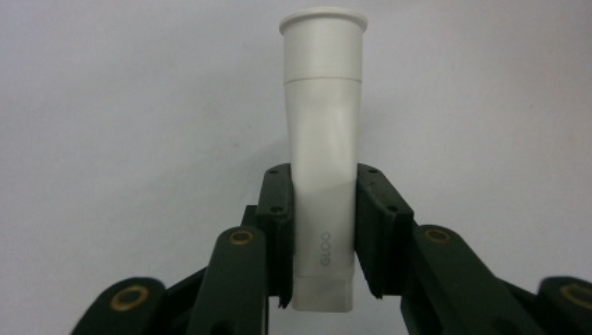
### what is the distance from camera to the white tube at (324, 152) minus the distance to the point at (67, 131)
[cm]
-7.4

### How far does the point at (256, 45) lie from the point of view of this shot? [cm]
16.9

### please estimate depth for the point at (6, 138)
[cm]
15.6

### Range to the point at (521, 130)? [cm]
16.6

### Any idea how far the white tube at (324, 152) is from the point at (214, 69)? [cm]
11.0

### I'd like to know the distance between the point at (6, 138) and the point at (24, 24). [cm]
6.5

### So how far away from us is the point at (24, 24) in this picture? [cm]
16.7

